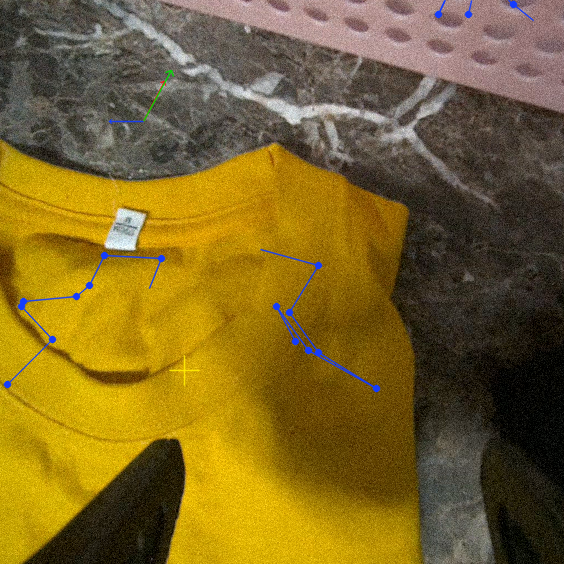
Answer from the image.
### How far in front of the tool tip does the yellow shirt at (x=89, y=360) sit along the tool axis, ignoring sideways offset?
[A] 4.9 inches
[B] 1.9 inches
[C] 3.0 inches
[B] 1.9 inches

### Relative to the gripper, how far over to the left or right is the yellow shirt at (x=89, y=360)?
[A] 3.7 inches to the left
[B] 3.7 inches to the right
[A] 3.7 inches to the left

